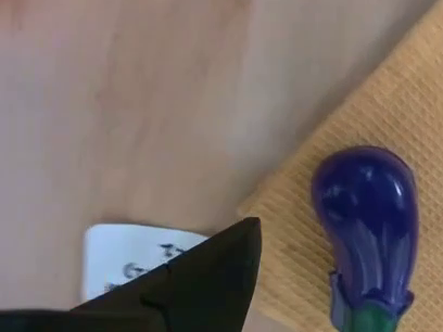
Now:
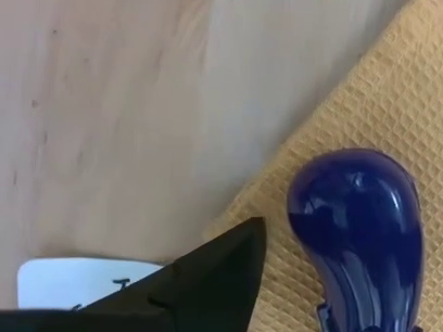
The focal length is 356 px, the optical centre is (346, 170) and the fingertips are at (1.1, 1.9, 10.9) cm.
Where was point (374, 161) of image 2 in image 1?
[382, 157]
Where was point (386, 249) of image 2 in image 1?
[390, 229]
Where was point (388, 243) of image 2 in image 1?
[391, 224]
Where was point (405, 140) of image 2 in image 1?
[408, 140]
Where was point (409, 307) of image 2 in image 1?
[405, 275]
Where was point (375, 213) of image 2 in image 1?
[382, 199]
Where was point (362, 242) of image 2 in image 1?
[370, 222]
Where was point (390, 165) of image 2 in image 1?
[395, 161]
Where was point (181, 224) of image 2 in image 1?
[219, 199]
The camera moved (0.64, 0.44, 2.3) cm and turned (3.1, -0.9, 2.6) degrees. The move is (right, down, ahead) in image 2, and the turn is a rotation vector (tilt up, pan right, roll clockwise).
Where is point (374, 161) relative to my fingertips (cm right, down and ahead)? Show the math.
In image 1: (382, 157)
Lens distortion: small
With the camera's turn undone = (382, 157) rotated by (-3.1, 0.9, -2.6) degrees = (387, 175)
Shift in y = 175 - 161 = 14 px
Pixels from centre = 175 - 170 = 5 px
Depth = (focal length * move down - pixels from centre * move ahead) / shift = (356 * 0.44 - 5 * 2.3) / 14 = (156.64 - 11.5) / 14 = 145.14 / 14 = 10.4 cm
Right of the camera = (x - centre x) * depth / focal length = (374 - 346) * 10.4 / 356 = 0.8 cm
Down from the camera = (y - centre y) * depth / focal length = (161 - 170) * 10.4 / 356 = -0.3 cm
From the fingertips = (right, down, depth) - fingertips = (0.8, -0.3, 10.4) - (1.1, 1.9, 10.9) = (-0.3, -2.2, -0.5) cm
Between the fingers? no
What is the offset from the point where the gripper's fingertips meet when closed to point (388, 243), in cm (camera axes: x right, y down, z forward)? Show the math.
In image 1: (391, 224)
Lens distortion: small
With the camera's turn undone = (391, 224) rotated by (-3.1, 0.9, -2.6) degrees = (400, 242)
Shift in x = 400 - 388 = 12 px
Pixels from centre = 400 - 346 = 54 px
Depth = (focal length * move right - pixels from centre * move ahead) / shift = (356 * 0.64 - 54 * 2.3) / 12 = (227.84 - 124.2) / 12 = 103.64 / 12 = 8.6 cm
Right of the camera = (x - centre x) * depth / focal length = (388 - 346) * 8.6 / 356 = 1.0 cm
Down from the camera = (y - centre y) * depth / focal length = (243 - 170) * 8.6 / 356 = 1.8 cm
From the fingertips = (right, down, depth) - fingertips = (1.0, 1.8, 8.6) - (1.1, 1.9, 10.9) = (-0.1, -0.1, -2.3) cm
Between the fingers? yes
